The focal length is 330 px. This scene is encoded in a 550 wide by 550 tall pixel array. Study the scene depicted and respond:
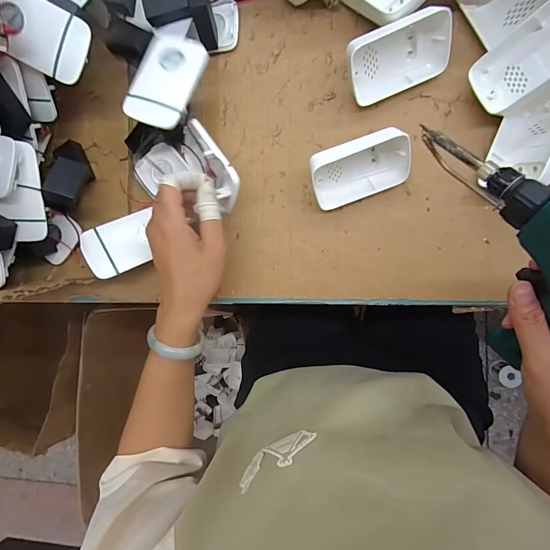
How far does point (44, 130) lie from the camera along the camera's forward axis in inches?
14.74

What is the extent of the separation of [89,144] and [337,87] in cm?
29.9

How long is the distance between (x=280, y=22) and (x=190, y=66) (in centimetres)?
12.5

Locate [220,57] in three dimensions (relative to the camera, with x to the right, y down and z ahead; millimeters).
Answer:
(-63, -251, 383)

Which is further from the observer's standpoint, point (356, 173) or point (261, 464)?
point (356, 173)

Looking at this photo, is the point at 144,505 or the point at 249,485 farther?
the point at 144,505

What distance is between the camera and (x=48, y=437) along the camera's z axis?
87.8 cm

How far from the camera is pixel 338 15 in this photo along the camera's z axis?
36.1cm

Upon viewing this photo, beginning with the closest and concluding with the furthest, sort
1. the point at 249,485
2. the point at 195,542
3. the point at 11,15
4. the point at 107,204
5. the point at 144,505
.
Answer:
the point at 195,542, the point at 249,485, the point at 144,505, the point at 11,15, the point at 107,204

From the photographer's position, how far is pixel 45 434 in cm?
86.6

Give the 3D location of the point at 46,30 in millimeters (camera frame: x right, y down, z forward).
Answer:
(-210, -225, 304)

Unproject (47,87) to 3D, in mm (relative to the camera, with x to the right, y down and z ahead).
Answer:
(-233, -191, 338)

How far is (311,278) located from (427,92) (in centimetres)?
22.9

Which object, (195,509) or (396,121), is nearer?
(195,509)

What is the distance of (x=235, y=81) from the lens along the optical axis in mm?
380

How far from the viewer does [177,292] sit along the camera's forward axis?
0.998ft

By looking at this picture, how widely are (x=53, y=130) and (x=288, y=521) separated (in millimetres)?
473

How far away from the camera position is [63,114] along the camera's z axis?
0.402 m

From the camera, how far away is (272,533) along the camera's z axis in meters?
0.197

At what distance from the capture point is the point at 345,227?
0.360 metres

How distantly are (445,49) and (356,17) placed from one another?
10.2cm

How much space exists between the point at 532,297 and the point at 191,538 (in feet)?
0.951

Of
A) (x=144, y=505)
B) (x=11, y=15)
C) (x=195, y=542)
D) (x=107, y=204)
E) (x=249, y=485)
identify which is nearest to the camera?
(x=195, y=542)
